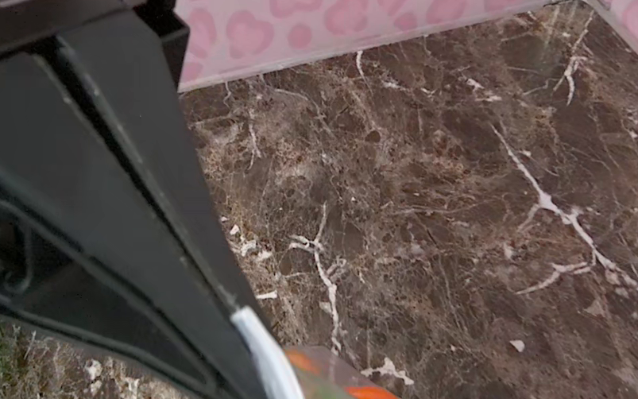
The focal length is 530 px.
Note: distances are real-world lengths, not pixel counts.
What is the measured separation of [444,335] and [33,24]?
0.394 m

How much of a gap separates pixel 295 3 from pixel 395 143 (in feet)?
0.735

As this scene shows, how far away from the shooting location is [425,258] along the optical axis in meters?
0.476

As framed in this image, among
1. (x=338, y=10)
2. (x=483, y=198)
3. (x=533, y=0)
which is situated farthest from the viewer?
(x=533, y=0)

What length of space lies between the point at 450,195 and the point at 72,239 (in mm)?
456

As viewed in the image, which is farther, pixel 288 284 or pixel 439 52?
pixel 439 52

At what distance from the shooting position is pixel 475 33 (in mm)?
655

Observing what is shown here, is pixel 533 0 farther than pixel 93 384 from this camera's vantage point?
Yes

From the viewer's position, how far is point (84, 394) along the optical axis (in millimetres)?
413

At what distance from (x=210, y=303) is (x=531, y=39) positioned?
64.0 cm

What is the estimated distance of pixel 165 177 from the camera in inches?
4.01

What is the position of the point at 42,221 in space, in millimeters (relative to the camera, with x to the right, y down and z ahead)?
(-48, 4, 91)

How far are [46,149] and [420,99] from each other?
53.5cm

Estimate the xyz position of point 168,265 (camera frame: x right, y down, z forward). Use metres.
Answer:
(-0.028, 0.011, 0.097)

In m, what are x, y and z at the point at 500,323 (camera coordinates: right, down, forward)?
(0.148, 0.095, 0.440)

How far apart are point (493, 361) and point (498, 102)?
0.277 meters

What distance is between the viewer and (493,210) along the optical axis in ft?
1.654

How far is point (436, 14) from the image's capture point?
72.8cm

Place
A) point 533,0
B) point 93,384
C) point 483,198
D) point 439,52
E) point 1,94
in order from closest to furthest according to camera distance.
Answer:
point 1,94 < point 93,384 < point 483,198 < point 439,52 < point 533,0

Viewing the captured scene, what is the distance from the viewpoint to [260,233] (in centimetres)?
49.7

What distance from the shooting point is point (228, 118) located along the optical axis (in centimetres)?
58.5

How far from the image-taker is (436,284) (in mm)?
460
